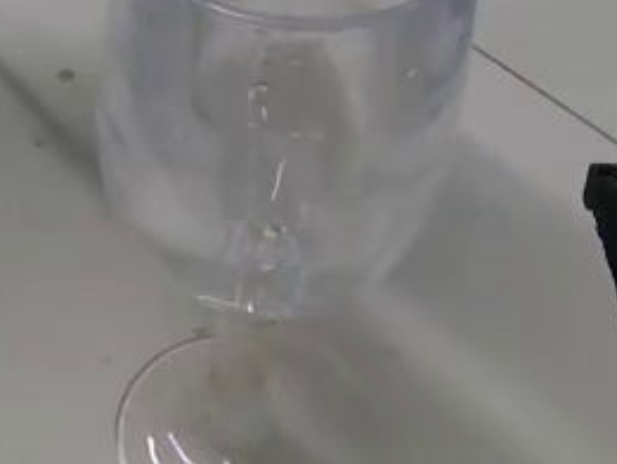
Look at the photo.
> Compared with point (400, 427), is point (507, 58) farther from the camera?
(A) No
(B) Yes
B
> I'm trying to tell which is farther from the camera, point (117, 349) or point (39, 48).
(A) point (117, 349)
(B) point (39, 48)
B
> Quick one: depth of point (296, 406)?
(A) 285 mm
(B) 416 mm
(C) 195 mm
A
